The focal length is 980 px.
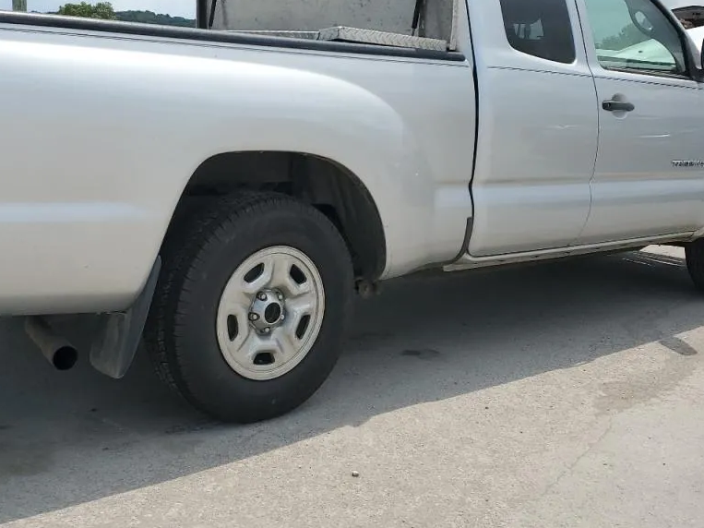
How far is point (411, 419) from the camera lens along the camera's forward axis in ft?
13.2

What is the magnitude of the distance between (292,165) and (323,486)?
1308 mm

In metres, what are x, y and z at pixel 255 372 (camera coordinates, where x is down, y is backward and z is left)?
(0.41, -3.73, 0.37)

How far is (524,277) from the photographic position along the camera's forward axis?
687 cm

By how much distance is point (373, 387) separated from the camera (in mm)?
4386

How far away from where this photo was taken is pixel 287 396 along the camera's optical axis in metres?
3.85

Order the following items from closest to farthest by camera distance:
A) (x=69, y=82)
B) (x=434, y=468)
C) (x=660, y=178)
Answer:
(x=69, y=82) < (x=434, y=468) < (x=660, y=178)

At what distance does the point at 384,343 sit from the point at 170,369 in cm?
175

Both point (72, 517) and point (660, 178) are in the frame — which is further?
point (660, 178)

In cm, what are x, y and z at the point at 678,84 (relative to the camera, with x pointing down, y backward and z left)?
(-98, -547, -177)

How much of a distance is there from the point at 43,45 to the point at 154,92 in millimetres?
396

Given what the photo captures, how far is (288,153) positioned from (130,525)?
1547 mm

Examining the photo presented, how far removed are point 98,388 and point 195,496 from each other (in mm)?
1175

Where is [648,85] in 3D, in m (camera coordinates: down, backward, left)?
(-0.94, -5.27, -1.55)

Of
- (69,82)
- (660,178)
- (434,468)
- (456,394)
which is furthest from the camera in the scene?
(660,178)

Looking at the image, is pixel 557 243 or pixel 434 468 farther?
pixel 557 243

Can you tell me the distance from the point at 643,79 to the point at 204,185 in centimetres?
266

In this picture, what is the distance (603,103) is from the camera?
495 cm

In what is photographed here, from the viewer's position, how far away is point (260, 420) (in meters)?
3.83

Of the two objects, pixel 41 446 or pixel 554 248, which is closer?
pixel 41 446

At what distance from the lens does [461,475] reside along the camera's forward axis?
11.5 ft

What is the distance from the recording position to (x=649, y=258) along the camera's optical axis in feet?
25.5

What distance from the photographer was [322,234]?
381 cm
